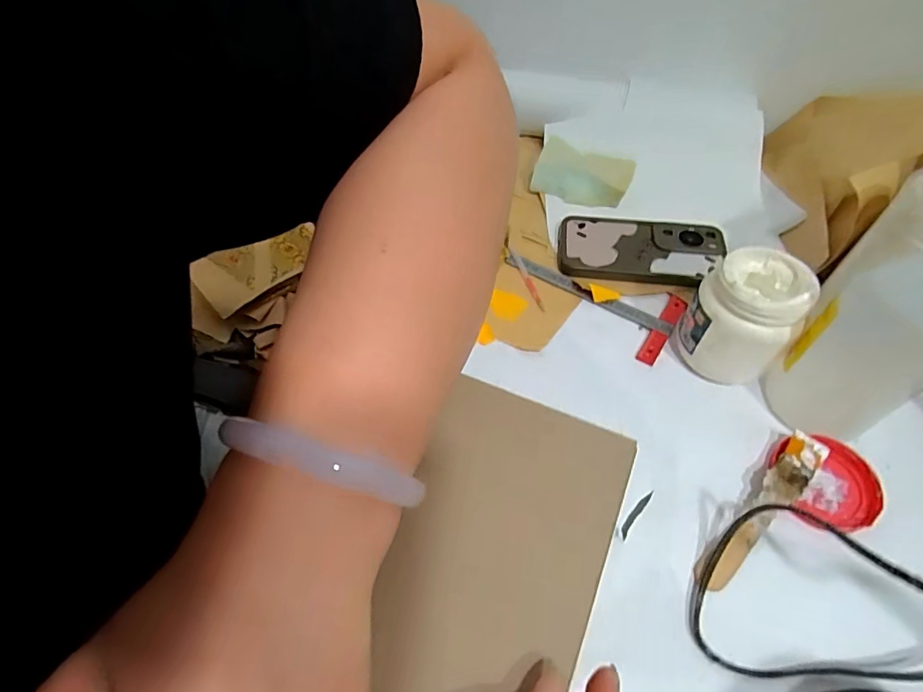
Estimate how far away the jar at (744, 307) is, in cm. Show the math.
Edge pixels: (783, 251), (707, 381)
Actual span across the line of sight ≈ 12.0 cm
Span in pixels = sqrt((783 - 707)^2 + (381 - 251)^2) = 151 px
Focal length ≈ 500 px
Depth = focal length * actual span / span in pixels = 500 * 12.0 / 151 = 39.7 cm
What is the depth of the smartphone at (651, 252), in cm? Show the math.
Edge pixels: (557, 241), (726, 253)
Actual span across the line of sight ≈ 17.0 cm
Span in pixels = sqrt((726 - 557)^2 + (253 - 241)^2) = 169 px
Depth = focal length * actual span / span in pixels = 500 * 17.0 / 169 = 50.3 cm
